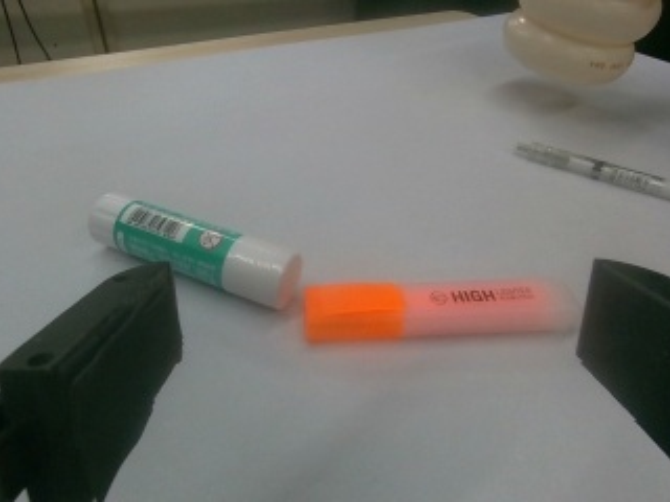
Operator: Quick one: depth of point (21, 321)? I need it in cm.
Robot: 18.1 centimetres
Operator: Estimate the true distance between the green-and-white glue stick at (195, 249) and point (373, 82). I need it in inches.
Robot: 10.7 inches
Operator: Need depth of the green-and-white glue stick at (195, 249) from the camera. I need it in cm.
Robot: 19.0 centimetres
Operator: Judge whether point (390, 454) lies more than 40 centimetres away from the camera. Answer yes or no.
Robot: no
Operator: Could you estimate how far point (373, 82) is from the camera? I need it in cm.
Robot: 39.9 centimetres
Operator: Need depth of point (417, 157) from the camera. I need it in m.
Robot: 0.304 metres
